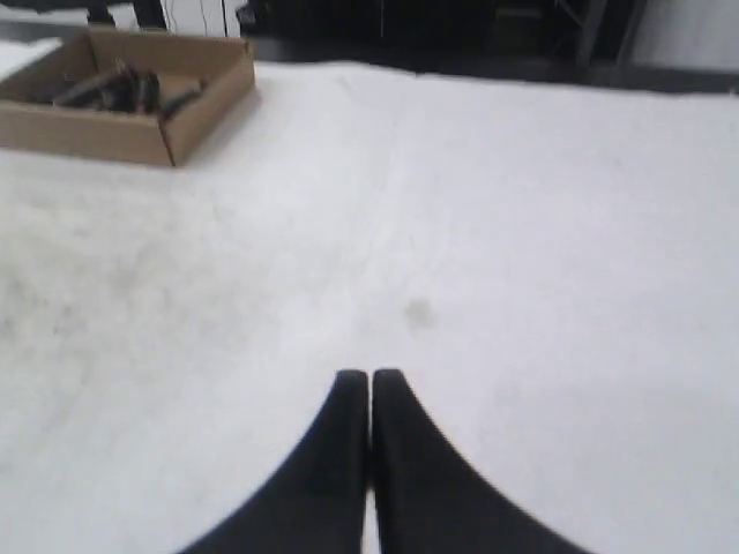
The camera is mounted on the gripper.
which is nearer, the point at (53,536) or the point at (209,293)
a) the point at (53,536)
b) the point at (209,293)
Answer: a
Which lies at a shorter distance from the camera: the point at (655,322) or the point at (292,443)?
a) the point at (655,322)
b) the point at (292,443)
Answer: b
Along the viewing direction, how far away is the point at (597,317)?
a) 0.16 m
b) 0.94 m
c) 0.29 m
d) 0.52 m
Answer: c
What's the camera depth reading for the point at (9,436)?
a) 0.24 m
b) 0.65 m
c) 0.39 m
Answer: a
What's the camera depth reading for the point at (73,217)?
a) 0.52 m
b) 0.35 m
Answer: b
